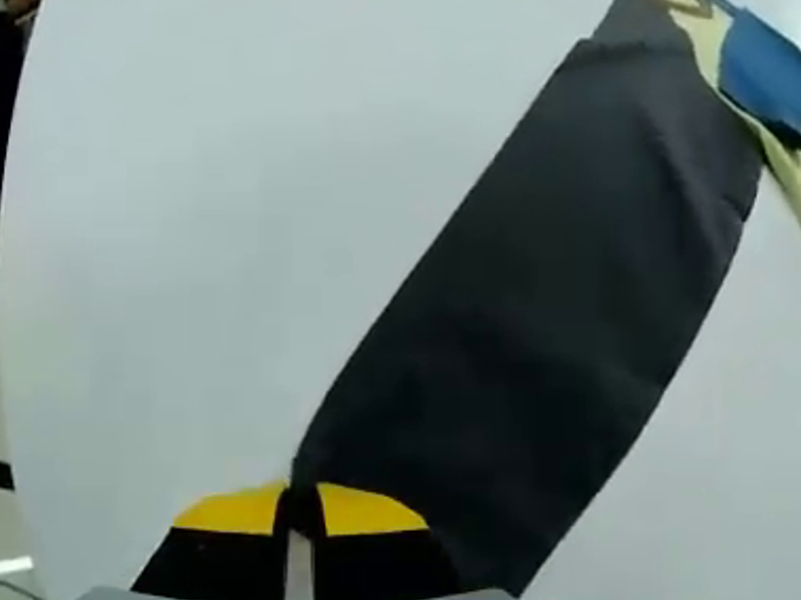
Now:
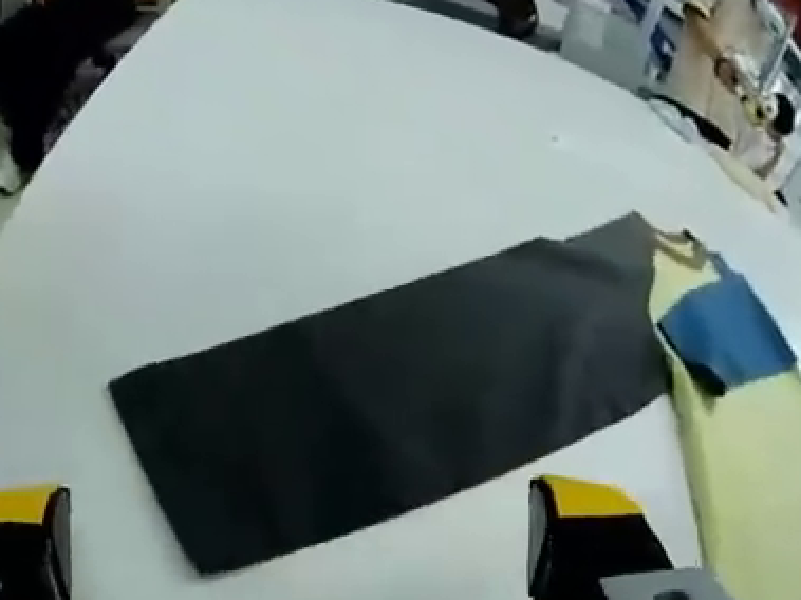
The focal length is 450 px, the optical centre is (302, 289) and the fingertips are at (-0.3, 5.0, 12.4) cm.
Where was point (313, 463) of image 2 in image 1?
[524, 436]
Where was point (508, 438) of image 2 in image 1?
[678, 291]
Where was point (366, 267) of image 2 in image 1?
[438, 158]
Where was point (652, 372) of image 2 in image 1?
[743, 148]
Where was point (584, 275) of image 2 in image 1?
[635, 66]
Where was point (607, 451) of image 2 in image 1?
[755, 255]
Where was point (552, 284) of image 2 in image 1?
[617, 88]
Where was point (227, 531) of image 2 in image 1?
[489, 570]
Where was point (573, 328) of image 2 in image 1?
[663, 129]
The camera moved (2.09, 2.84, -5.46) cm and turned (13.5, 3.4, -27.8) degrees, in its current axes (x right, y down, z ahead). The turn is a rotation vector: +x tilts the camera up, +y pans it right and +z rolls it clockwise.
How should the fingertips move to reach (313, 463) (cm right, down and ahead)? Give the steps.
Same point in image 1: (524, 436)
Lens distortion: too large to triangulate
Depth by eye ≈ 16.6 cm
Right of the camera ≈ 0.4 cm
Down from the camera ≈ 6.8 cm
Offset = (right, down, depth) - fingertips = (0.4, 6.8, 16.6) - (-0.3, 5.0, 12.4) = (0.7, 1.8, 4.2) cm
Is that point where the fingertips would close? no
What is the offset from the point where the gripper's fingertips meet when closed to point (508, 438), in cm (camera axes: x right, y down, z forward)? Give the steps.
Same point in image 1: (678, 291)
Lens distortion: too large to triangulate
Depth by eye ≈ 18.5 cm
Right of the camera ≈ 9.5 cm
Down from the camera ≈ 6.9 cm
Offset = (right, down, depth) - fingertips = (9.5, 6.9, 18.5) - (-0.3, 5.0, 12.4) = (9.8, 1.9, 6.1) cm
Is that point where the fingertips would close? no
